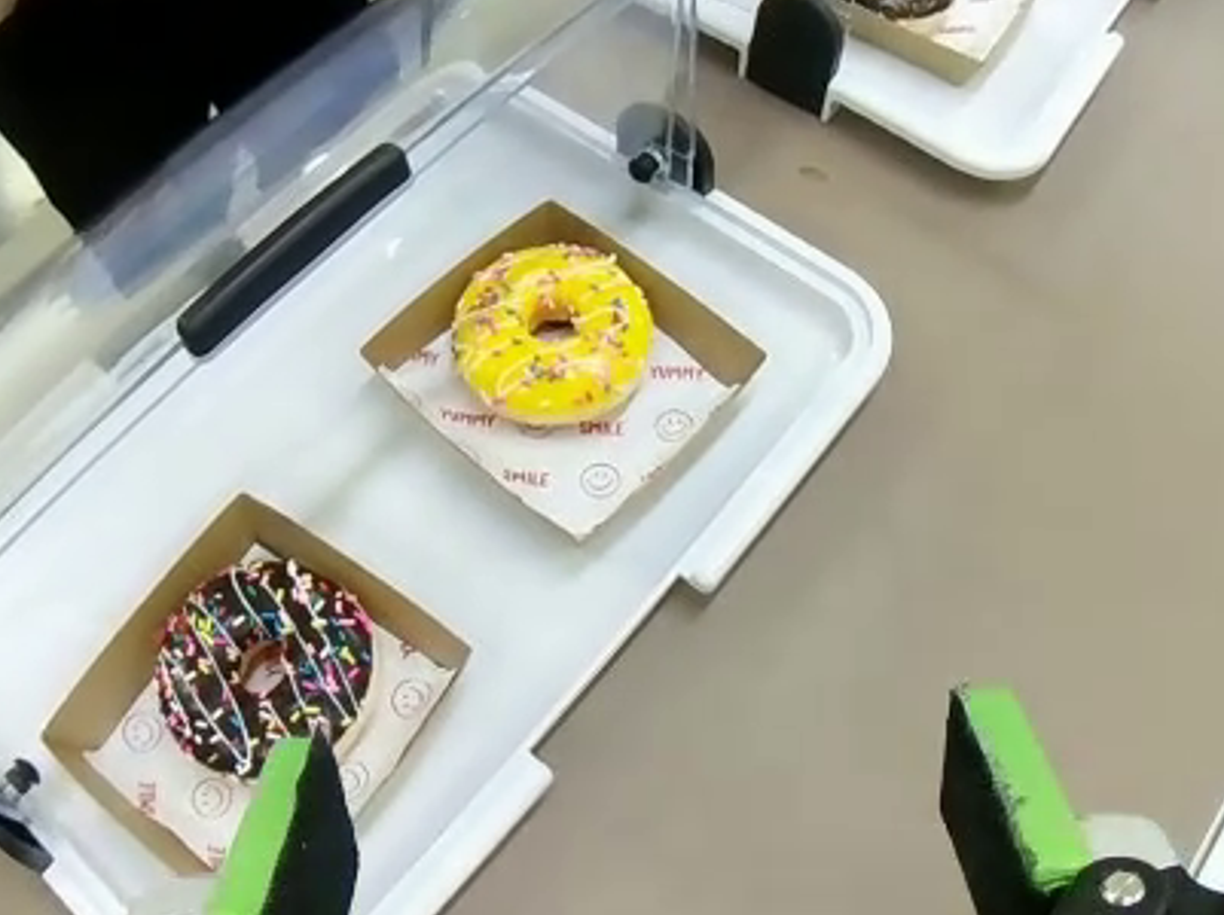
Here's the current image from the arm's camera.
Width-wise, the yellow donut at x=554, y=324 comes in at 9.1 cm.
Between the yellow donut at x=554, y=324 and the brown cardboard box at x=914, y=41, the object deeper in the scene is the brown cardboard box.
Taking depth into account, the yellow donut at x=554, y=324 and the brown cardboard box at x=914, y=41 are 29.8 cm apart.
